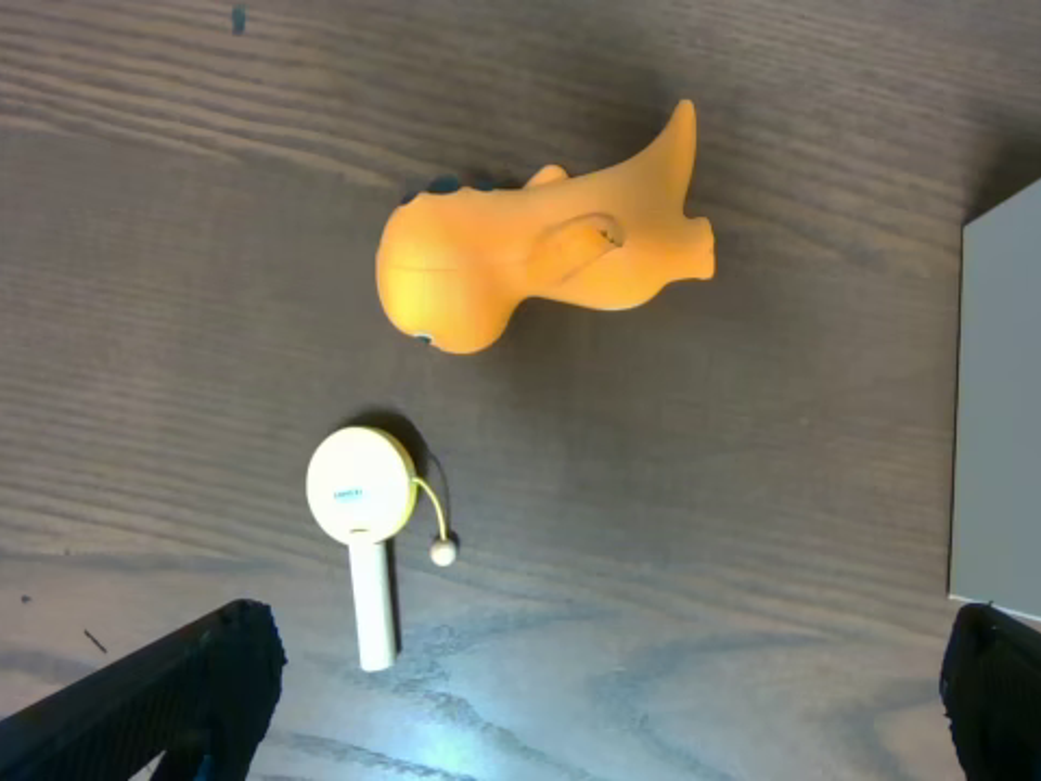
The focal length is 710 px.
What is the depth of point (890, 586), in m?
0.330
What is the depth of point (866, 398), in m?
0.342
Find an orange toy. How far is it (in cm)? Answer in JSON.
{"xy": [588, 239], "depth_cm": 26.1}
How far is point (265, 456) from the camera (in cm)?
31.4
